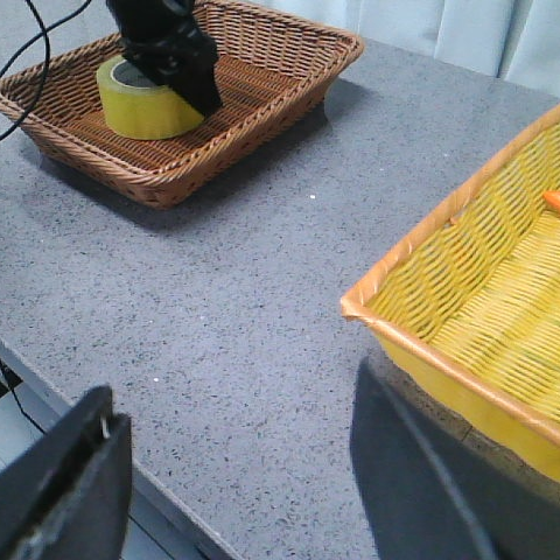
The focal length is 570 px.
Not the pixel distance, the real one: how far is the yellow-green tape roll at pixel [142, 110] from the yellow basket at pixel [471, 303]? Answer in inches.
Roughly 13.6 inches
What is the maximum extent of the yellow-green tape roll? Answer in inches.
Roughly 3.7 inches
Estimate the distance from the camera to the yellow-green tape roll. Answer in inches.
Roughly 22.1 inches
